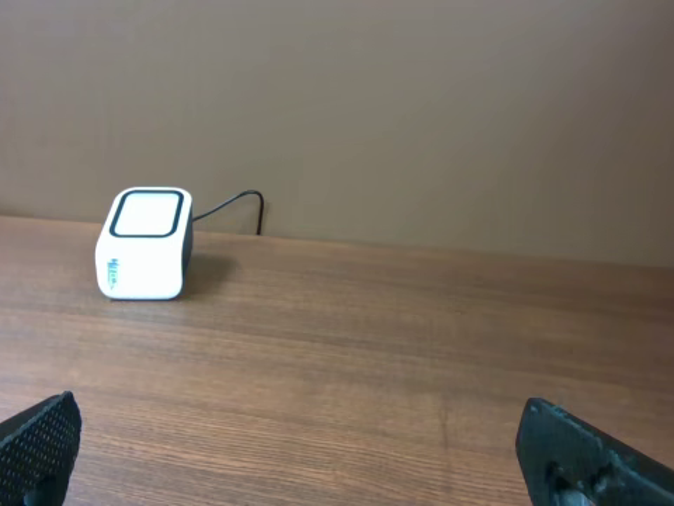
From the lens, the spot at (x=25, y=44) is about 55 cm away.
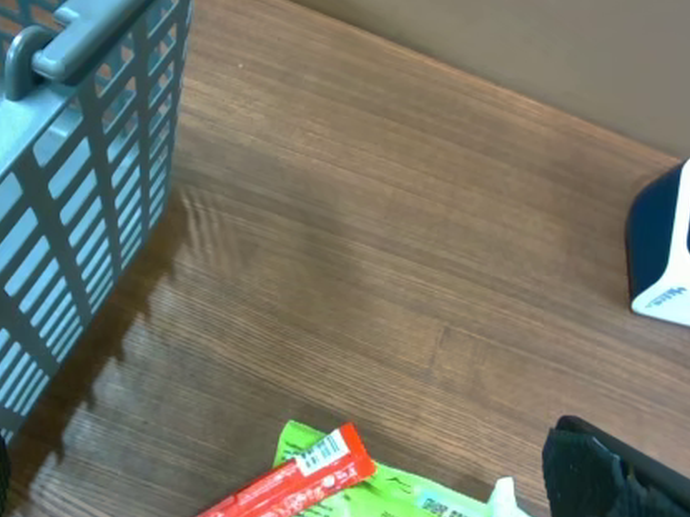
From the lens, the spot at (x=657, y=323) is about 50 cm away.
